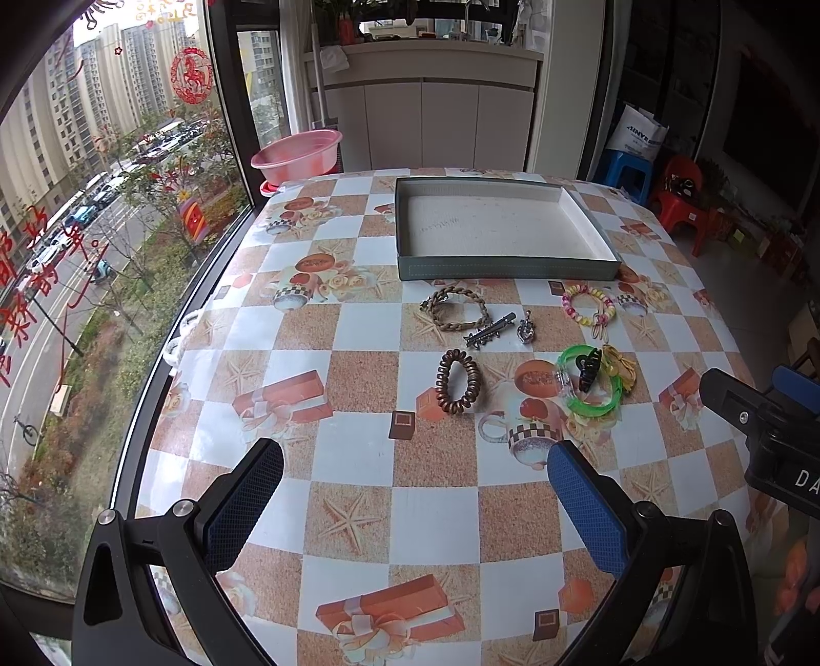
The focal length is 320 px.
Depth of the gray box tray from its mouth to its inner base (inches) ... 1
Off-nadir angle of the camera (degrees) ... 39
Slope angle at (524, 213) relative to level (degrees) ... 1
